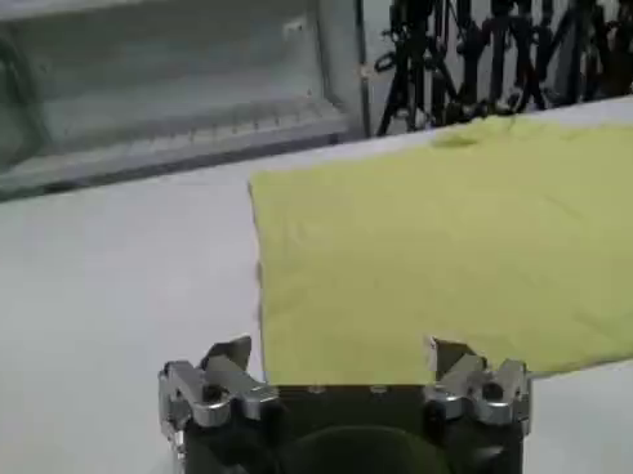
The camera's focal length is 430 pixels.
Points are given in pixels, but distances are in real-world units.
Tell me the distance between pixel <72, 166> and pixel <356, 285>. Round it.
Answer:
0.97 metres
Can you tell me whether pixel <561, 326> or pixel <72, 166> is closer to the camera?
Answer:
pixel <561, 326>
How far does pixel <138, 259> sit from pixel <49, 370>? Round it.
Answer:
0.15 metres
Could you work out the distance between pixel <298, 350> and pixel <471, 254>? Round it.
Answer:
0.17 metres
the depth at pixel <49, 370>? Round it.
Answer:
0.29 metres
Checking: how far is pixel <298, 350> from my camera right now? Round it.
Answer:
0.28 metres
